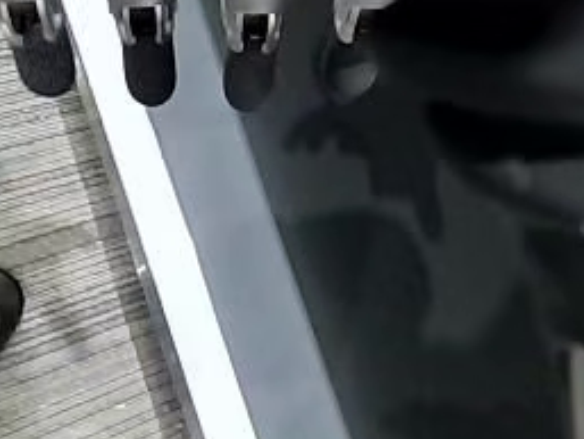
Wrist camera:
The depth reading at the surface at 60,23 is 15.9 cm.
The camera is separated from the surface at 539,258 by 6.6 cm.
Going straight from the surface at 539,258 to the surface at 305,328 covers 46.9 cm.
